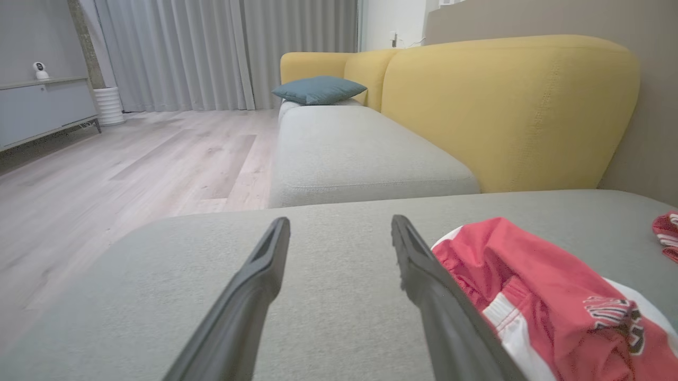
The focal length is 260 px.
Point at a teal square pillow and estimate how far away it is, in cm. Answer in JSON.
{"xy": [323, 89], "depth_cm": 162.7}
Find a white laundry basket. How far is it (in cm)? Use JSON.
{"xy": [112, 118], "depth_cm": 257.9}
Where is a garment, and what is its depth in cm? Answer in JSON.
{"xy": [575, 331], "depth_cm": 15.3}
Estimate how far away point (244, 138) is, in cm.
221.3
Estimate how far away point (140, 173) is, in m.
1.516
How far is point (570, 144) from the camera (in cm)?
59.9
